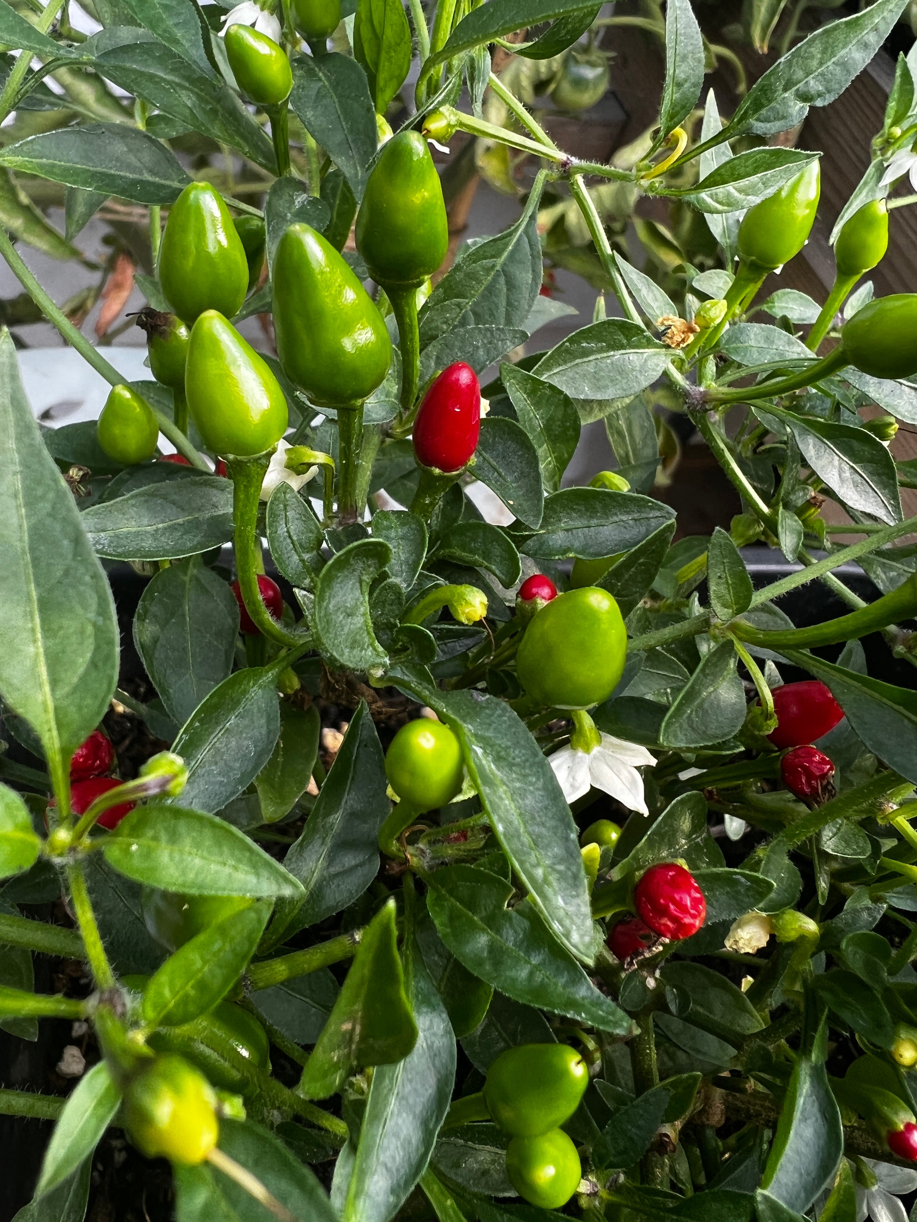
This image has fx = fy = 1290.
For this image, determine the depth of the green leaf at column 342, row 826. Report lengths in inches. Answer in a sentence.
Answer: Looking through the camera, the green leaf at column 342, row 826 is about 8.5 in away.
For this image, determine the depth of the teardrop-shaped green pepper at column 325, row 322. Report lengths in inches. Answer in a sentence.
Answer: Looking through the camera, the teardrop-shaped green pepper at column 325, row 322 is about 7.3 in away.
For this image, determine the depth of the unripe green pepper pod at column 233, row 391. Report lengths in inches. Answer in a sentence.
Answer: Looking through the camera, the unripe green pepper pod at column 233, row 391 is about 7.2 in away.
For this image, determine the depth of the plant stem at column 89, row 928. Report lengths in inches. Answer in a sentence.
Answer: Looking through the camera, the plant stem at column 89, row 928 is about 6.6 in away.
For this image, determine the depth of the green stem at column 251, row 544. Report lengths in inches. Answer in a sentence.
Answer: Looking through the camera, the green stem at column 251, row 544 is about 8.1 in away.
For this image, determine the depth of the red chili pepper at column 449, row 419. Report lengths in inches. Answer in a sentence.
Answer: Looking through the camera, the red chili pepper at column 449, row 419 is about 8.3 in away.
What is the direct line distance between the red chili pepper at column 449, row 419 and the green stem at column 251, row 544, in inches? Answer in a sentence.
Answer: The Euclidean distance from the red chili pepper at column 449, row 419 to the green stem at column 251, row 544 measures 1.5 in.
